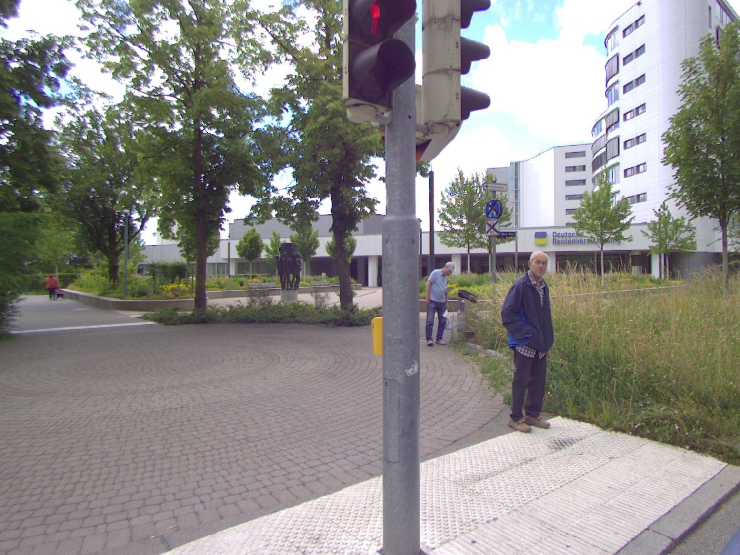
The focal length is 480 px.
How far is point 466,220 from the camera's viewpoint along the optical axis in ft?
90.3

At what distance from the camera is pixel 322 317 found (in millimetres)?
13895

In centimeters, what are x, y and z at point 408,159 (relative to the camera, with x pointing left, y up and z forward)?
(-20, 59, 250)

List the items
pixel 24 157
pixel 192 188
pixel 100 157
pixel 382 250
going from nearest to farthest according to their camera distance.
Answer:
pixel 24 157, pixel 192 188, pixel 100 157, pixel 382 250

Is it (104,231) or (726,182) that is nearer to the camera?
(726,182)

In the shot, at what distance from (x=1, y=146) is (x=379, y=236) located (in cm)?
4412

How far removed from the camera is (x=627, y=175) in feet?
188

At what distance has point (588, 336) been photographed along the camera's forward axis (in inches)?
228

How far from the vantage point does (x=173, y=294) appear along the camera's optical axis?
20.6 m

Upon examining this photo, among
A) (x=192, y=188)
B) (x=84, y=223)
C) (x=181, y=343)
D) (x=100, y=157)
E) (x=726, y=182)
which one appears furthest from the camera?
(x=84, y=223)

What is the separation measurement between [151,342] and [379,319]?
20.4ft

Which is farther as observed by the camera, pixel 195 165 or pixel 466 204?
pixel 466 204

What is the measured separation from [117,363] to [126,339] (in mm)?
3072

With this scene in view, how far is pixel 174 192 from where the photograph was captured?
14.6 meters

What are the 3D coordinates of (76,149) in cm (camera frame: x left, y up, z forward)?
(1566, 659, 2611)

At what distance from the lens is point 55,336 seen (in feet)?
37.5

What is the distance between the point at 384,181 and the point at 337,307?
4577 millimetres

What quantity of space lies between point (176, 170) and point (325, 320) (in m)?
5.88

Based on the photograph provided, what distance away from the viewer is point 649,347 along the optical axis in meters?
5.26

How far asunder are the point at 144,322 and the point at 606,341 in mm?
12797

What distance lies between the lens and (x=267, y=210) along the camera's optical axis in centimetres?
1764

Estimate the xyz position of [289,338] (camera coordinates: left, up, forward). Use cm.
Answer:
(183, -132, 1100)
